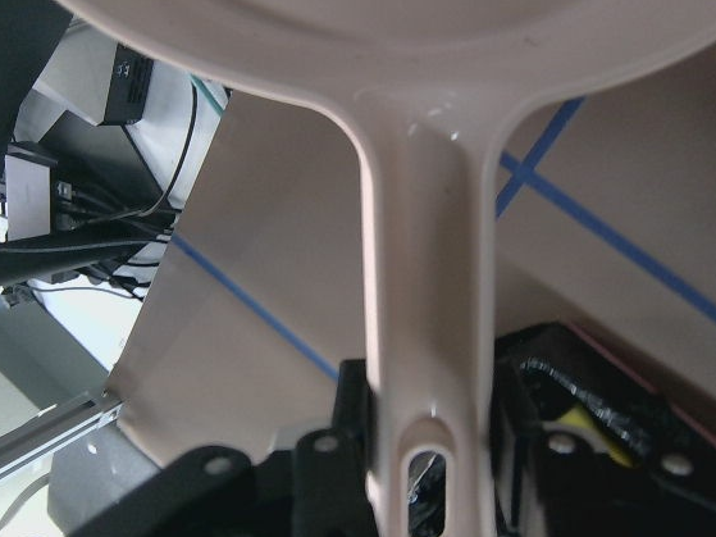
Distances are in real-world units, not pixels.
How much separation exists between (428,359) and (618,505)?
56 mm

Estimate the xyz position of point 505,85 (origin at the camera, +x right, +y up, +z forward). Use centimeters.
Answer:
(3.4, 4.2, 13.3)

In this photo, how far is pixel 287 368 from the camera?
21.52 inches

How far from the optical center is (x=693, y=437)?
38.4 centimetres

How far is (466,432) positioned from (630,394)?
290 mm

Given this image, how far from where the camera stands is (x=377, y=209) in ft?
0.445

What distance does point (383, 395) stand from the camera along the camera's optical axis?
0.139 meters

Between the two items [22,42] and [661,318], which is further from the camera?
[22,42]

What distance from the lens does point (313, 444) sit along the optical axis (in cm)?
10.8

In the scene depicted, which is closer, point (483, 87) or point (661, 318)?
point (483, 87)

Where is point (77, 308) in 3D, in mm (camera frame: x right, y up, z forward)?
(-441, -62, 951)

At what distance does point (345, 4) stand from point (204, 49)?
0.045 metres

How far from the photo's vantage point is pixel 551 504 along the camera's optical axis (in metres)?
0.089

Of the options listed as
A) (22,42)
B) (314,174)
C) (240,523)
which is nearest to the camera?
(240,523)

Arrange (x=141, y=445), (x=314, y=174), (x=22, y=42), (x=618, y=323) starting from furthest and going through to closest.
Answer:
1. (x=141, y=445)
2. (x=22, y=42)
3. (x=314, y=174)
4. (x=618, y=323)

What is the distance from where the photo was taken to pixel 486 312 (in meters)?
0.135

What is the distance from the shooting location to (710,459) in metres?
0.099

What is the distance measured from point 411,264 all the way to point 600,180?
311mm

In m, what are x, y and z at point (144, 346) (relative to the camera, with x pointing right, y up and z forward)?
(-0.224, -0.082, 0.633)

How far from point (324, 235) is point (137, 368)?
0.288 metres

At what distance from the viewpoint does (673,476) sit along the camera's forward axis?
0.315ft

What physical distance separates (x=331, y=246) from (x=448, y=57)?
1.144 ft
